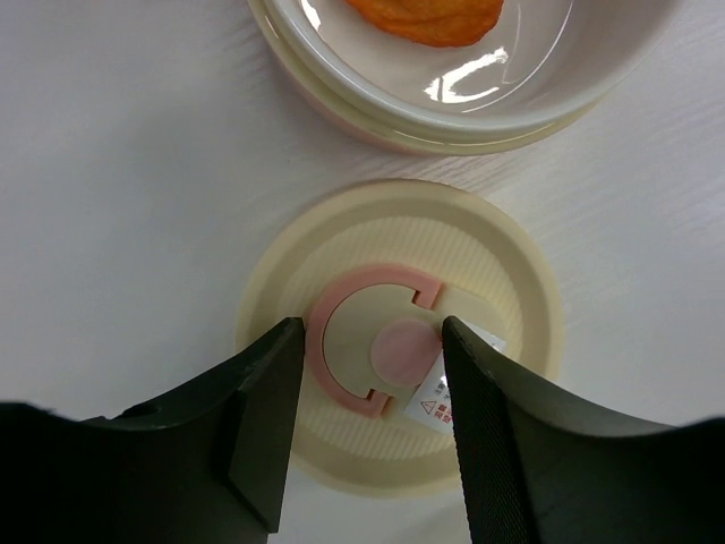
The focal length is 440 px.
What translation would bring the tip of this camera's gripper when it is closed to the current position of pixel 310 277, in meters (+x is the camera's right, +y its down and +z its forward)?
(-0.020, -0.018, -0.001)

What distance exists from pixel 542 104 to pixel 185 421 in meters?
0.102

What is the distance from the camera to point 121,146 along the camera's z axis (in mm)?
144

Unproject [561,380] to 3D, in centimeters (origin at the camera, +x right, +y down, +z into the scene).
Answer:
(7.8, 4.4, 17.8)

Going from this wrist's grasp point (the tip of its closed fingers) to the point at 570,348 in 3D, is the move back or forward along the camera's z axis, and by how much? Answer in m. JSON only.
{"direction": "forward", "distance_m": 0.027}

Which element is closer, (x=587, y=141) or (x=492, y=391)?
(x=492, y=391)

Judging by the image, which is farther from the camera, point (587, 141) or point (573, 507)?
point (587, 141)

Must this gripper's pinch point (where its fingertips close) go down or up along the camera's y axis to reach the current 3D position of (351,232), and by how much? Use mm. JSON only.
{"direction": "up", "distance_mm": 32}

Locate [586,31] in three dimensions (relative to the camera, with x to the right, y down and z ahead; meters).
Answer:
(0.062, -0.069, 0.124)

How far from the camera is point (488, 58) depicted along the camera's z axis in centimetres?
14.3

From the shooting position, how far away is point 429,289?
5.77 inches

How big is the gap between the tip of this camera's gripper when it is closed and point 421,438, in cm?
4.4

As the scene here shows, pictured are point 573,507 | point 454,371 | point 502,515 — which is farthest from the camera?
point 454,371

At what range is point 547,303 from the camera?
15.3 cm

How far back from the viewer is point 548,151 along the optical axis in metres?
0.159

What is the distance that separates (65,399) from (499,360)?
0.153m

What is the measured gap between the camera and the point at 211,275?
0.155m

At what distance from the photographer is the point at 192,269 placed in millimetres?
154

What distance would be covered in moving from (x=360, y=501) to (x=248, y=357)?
106mm

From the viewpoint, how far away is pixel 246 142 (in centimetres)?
14.8

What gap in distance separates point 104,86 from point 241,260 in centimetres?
7.0

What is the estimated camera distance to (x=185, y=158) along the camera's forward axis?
147 mm

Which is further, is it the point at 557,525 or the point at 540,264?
the point at 540,264

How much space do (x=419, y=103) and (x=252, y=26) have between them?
5.9cm

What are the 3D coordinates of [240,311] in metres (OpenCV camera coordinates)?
(-0.043, 0.013, 0.149)

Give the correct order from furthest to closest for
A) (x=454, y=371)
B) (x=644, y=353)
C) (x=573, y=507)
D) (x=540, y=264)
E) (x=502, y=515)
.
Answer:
(x=644, y=353)
(x=540, y=264)
(x=454, y=371)
(x=502, y=515)
(x=573, y=507)
